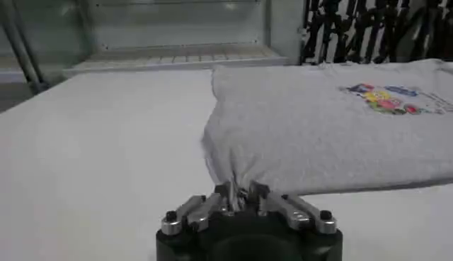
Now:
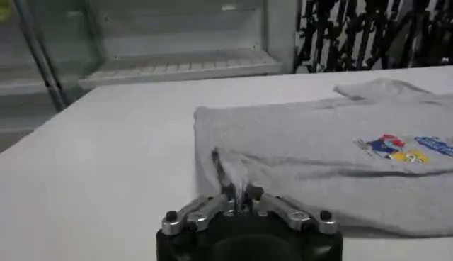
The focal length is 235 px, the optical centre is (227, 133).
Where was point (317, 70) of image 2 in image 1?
hidden
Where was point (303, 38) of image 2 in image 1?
[308, 33]
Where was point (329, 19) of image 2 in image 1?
[337, 12]
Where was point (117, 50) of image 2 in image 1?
[109, 40]
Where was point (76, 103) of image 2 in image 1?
[49, 91]
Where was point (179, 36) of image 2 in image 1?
[176, 27]
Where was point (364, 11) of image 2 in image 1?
[374, 6]
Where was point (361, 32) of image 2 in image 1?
[370, 28]
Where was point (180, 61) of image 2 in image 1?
[176, 53]
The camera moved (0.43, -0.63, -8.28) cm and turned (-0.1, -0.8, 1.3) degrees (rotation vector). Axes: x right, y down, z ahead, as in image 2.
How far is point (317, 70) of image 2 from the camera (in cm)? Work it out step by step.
Match in image 1: hidden, so can't triangulate
Depth by eye ~ 118.0 cm
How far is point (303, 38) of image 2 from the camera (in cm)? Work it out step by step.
Match in image 1: (308, 33)
Lens distortion: small
With the camera's turn undone = (308, 33) rotated by (0.1, 0.8, -1.3) degrees = (309, 30)
Parallax in y = 30 - 38 = -8 px, too small to triangulate
Depth by eye ~ 128.5 cm
